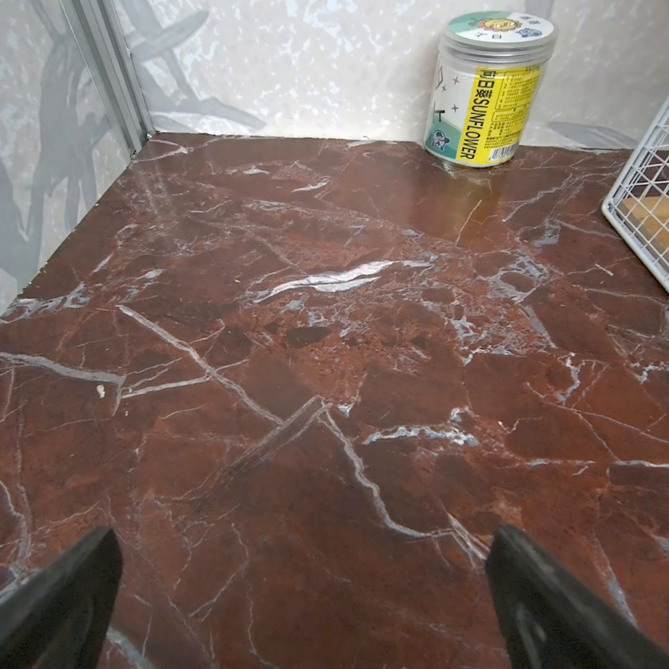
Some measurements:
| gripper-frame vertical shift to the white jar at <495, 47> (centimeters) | up by 14 |
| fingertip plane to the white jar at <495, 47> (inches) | 10 |
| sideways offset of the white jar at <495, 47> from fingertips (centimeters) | right by 14 |
